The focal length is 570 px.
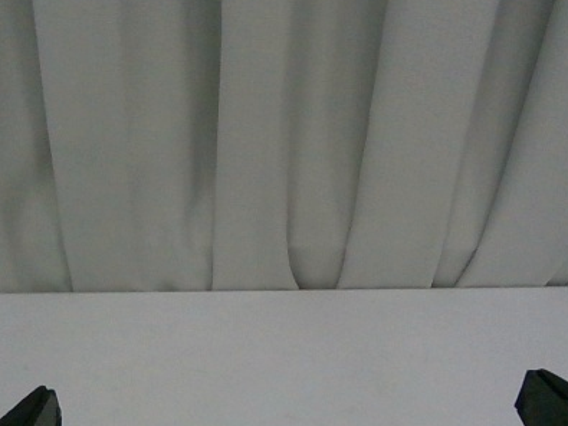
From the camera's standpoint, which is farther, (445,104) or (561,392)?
(445,104)

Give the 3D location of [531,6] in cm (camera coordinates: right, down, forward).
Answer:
(19.4, -16.3, 49.2)

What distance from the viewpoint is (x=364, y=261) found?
58.4 cm

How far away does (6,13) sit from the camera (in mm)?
443

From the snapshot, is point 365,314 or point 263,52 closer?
point 263,52

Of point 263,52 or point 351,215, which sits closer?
point 263,52

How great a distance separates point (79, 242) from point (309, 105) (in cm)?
25.2

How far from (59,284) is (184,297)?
132 millimetres

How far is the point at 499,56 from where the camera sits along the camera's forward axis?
1.667ft

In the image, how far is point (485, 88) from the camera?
0.519 m

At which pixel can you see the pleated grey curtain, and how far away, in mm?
(219, 98), 473 mm

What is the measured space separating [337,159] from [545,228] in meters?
0.216

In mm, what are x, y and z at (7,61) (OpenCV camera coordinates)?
(-228, -126, 460)

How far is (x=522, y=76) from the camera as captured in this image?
52.0cm

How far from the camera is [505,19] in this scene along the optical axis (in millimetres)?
494

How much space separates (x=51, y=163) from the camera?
506mm

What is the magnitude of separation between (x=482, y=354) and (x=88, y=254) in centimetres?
38.2

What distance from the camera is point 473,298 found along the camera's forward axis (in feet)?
2.001
